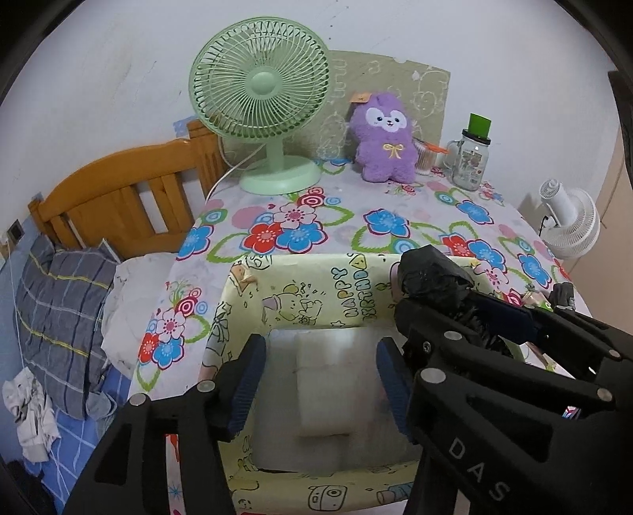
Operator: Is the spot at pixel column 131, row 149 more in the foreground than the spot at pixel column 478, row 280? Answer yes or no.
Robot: no
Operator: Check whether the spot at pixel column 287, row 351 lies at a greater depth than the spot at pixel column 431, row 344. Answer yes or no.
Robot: yes
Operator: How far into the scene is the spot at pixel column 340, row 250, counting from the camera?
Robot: 32.6 centimetres
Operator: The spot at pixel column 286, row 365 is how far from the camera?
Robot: 20.7 centimetres
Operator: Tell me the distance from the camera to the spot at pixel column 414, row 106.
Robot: 46.1 centimetres
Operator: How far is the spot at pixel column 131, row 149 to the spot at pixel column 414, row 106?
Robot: 74.3 centimetres
